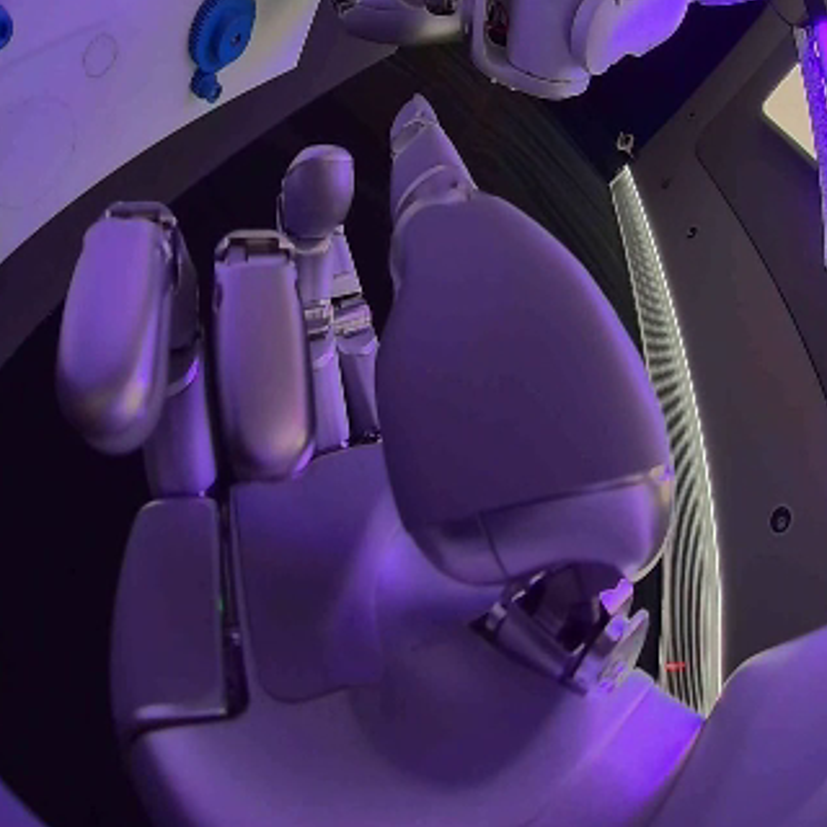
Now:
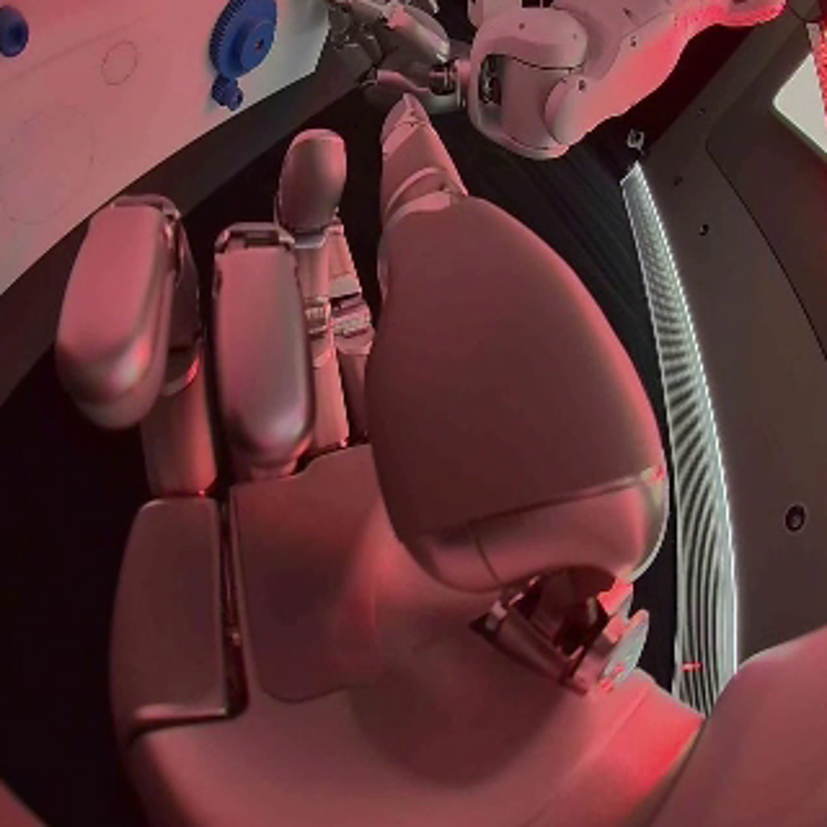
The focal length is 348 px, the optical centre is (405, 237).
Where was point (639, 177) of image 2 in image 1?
[629, 180]
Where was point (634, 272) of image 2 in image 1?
[622, 274]
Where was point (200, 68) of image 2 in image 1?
[179, 62]
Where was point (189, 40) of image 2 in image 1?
[168, 34]
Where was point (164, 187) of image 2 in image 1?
[144, 177]
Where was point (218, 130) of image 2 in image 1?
[198, 122]
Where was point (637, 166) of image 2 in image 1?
[626, 169]
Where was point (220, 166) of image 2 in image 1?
[202, 158]
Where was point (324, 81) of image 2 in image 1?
[307, 76]
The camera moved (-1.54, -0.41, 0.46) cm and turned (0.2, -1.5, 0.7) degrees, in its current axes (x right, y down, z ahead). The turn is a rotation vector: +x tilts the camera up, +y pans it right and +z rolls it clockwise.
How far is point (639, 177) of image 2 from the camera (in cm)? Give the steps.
Match in image 1: (629, 180)
Lens distortion: too large to triangulate
Depth by eye ≈ 245.3 cm
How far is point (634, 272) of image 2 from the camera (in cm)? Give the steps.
Match in image 1: (622, 274)
Lens distortion: too large to triangulate
Depth by eye ≈ 192.9 cm
